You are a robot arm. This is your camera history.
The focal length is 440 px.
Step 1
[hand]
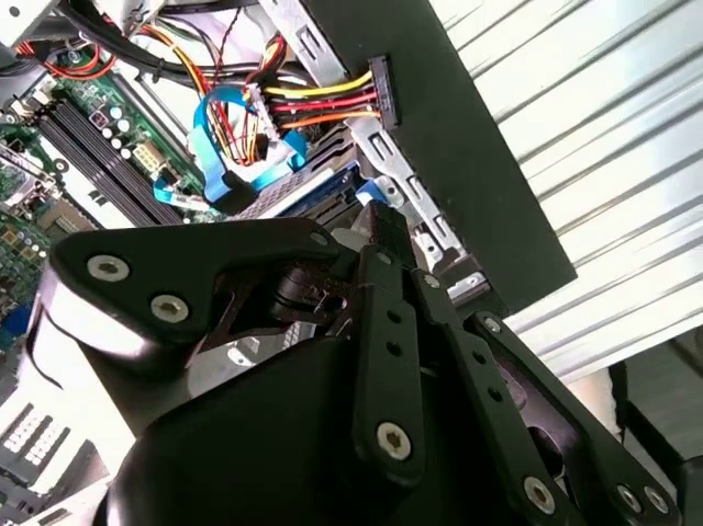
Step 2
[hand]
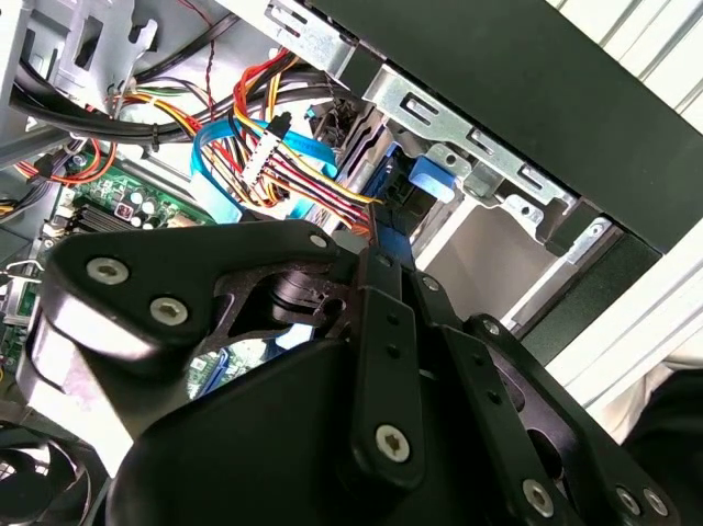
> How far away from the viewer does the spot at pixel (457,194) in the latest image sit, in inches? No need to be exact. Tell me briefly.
Roughly 7 inches from the viewpoint.
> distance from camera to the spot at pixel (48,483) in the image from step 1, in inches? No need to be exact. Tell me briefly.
Maybe 14 inches.
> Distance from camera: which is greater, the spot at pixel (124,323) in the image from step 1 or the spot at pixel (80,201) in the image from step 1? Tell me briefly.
The spot at pixel (80,201) in the image from step 1, by depth.
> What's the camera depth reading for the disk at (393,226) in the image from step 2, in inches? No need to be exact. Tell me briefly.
Around 6 inches.
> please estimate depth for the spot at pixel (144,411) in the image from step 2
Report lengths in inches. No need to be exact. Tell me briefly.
The spot at pixel (144,411) in the image from step 2 sits about 3 inches away.
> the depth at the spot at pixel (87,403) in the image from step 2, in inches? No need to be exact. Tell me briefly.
3 inches.
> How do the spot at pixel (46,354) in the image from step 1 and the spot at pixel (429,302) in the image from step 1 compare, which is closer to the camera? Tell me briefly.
The closer one is the spot at pixel (46,354) in the image from step 1.
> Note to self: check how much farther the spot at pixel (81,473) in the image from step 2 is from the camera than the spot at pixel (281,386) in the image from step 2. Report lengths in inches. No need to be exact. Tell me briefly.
By about 10 inches.
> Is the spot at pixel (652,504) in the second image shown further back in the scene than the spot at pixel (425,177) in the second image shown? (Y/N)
N
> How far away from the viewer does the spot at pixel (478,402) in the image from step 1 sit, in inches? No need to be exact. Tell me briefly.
Estimated at 3 inches.
